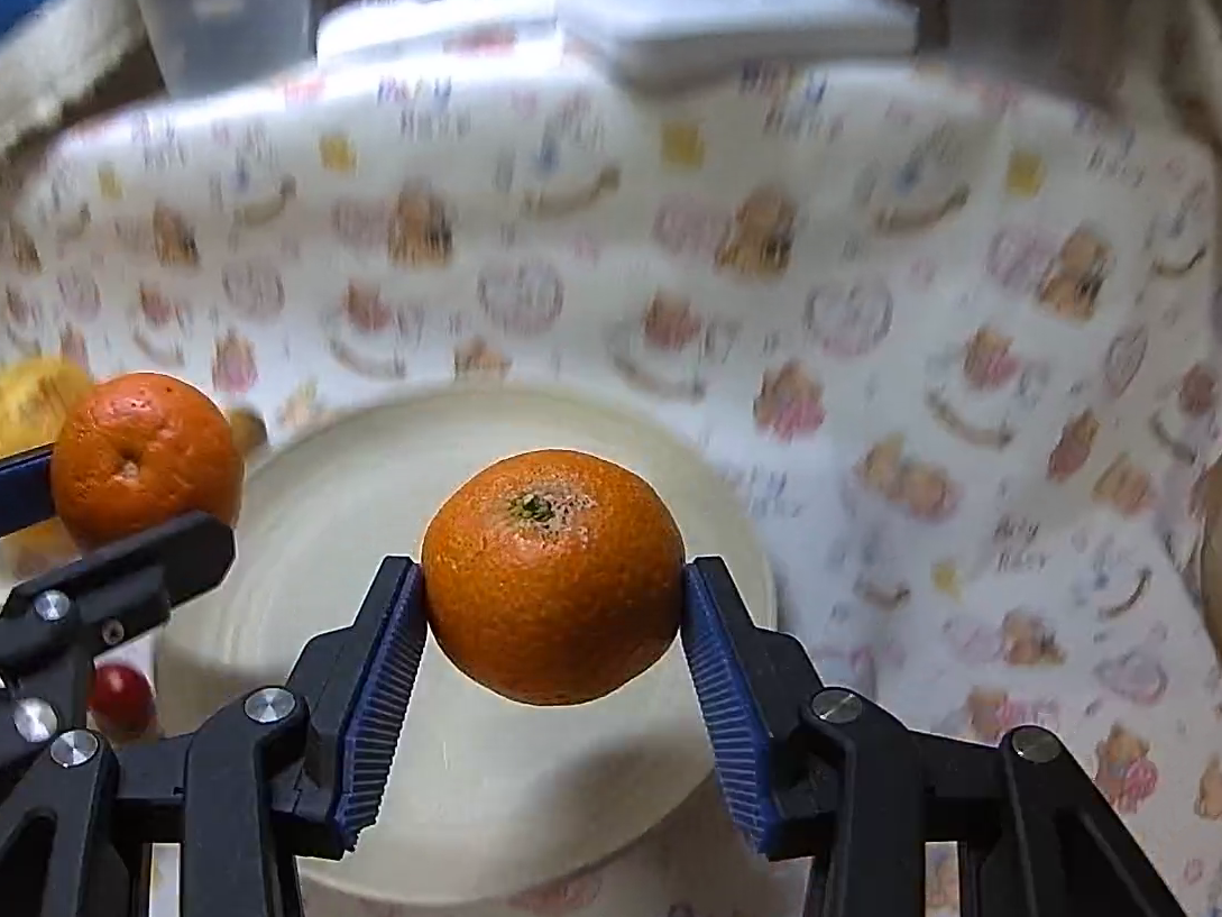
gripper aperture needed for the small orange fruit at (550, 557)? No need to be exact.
Best guess: 0.04 metres.
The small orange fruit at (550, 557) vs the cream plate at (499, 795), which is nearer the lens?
The nearer one is the small orange fruit.
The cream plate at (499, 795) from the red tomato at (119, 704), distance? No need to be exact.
They're about 0.13 metres apart.
